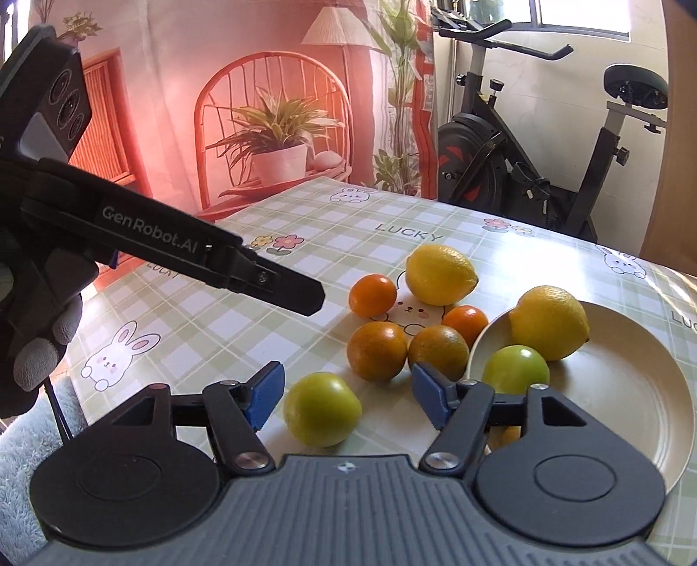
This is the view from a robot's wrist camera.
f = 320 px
In terms of distance to the camera, between the table at pixel 290,334 and point 203,250 the larger belongs to the table at pixel 290,334.
The photo places point 385,194 at a depth of 548 millimeters.
The photo places point 464,372 at a depth of 199 millimeters.
Relative to the camera, the plate at pixel 617,385 sits at a depth of 177 millimeters.
The camera depth at point 276,218 is 496 millimeters.
